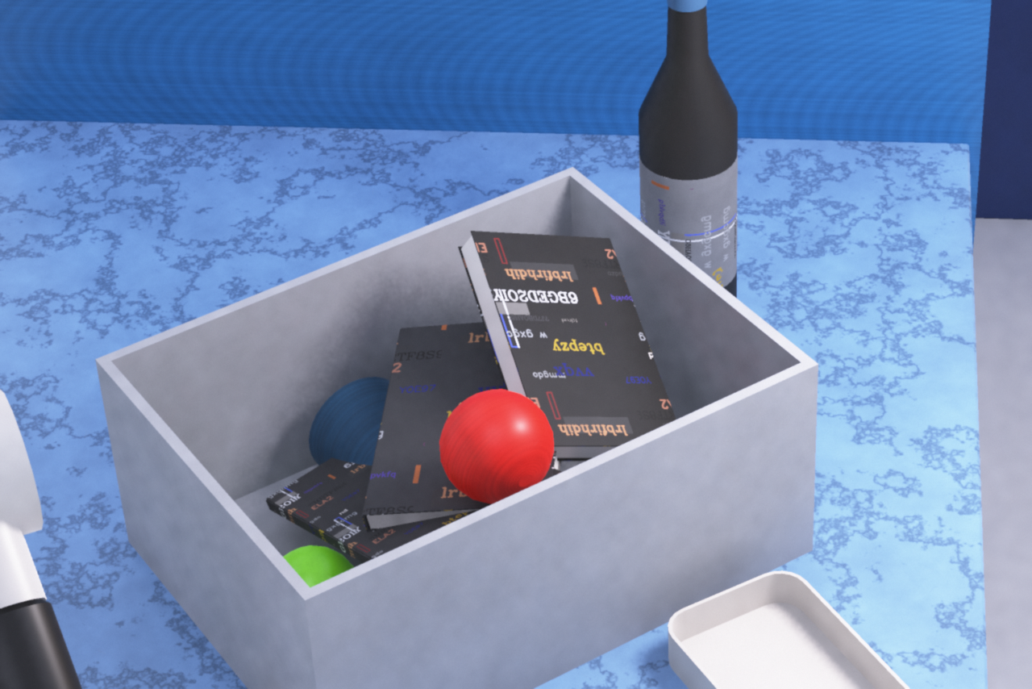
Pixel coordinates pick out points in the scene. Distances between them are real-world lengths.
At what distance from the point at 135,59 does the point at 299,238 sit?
9.96 inches

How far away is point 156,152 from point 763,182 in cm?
54.2

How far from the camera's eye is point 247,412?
1.917 meters

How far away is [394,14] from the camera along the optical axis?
2278 millimetres

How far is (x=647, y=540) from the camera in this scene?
177.4cm

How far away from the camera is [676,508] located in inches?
69.88

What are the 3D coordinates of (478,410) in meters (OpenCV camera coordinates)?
(-0.025, 0.043, 1.726)

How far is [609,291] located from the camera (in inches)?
74.62

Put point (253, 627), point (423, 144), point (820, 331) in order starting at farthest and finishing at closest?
point (423, 144)
point (820, 331)
point (253, 627)

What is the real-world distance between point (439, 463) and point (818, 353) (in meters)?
0.396

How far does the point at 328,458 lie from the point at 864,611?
0.403 meters

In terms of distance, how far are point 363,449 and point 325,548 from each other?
0.100 meters

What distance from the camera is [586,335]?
1.858 meters

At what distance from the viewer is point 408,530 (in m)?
1.779

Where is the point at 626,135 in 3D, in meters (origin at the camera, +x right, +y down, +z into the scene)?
(0.098, -0.185, 2.326)

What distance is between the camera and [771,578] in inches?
71.80

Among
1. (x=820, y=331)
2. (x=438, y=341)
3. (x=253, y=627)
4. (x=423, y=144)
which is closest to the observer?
(x=253, y=627)

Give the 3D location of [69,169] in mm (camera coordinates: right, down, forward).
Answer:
(-396, -156, 2326)

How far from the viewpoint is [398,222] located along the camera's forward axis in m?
2.236

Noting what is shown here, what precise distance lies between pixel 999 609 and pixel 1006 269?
66.6 cm

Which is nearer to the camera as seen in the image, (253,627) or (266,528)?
(253,627)

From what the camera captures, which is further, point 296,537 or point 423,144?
point 423,144
